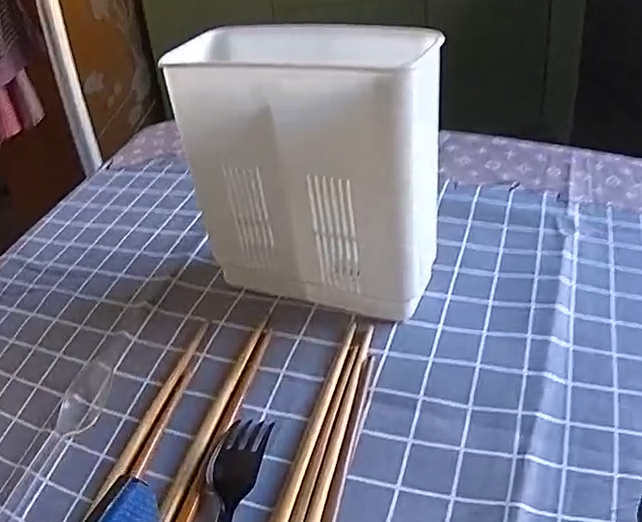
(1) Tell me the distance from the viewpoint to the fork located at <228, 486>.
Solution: It's about 26.3 centimetres away.
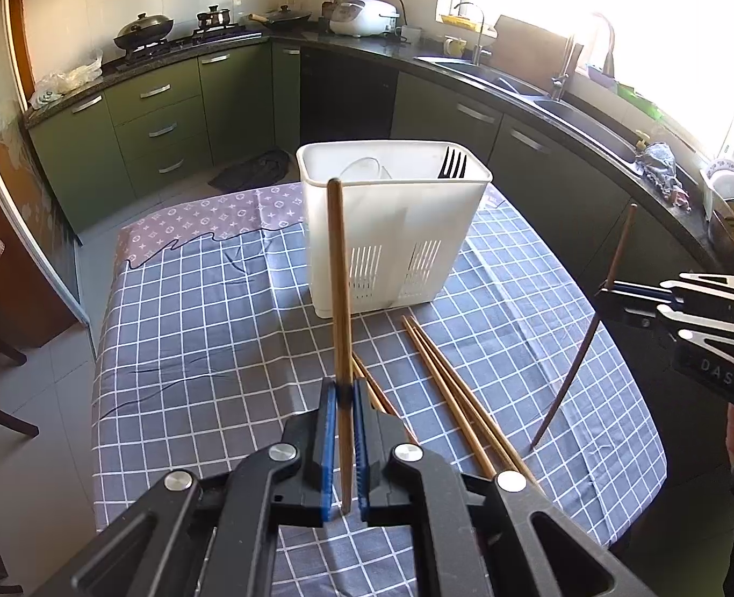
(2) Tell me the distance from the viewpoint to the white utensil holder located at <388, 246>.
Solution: It's about 26.1 centimetres away.
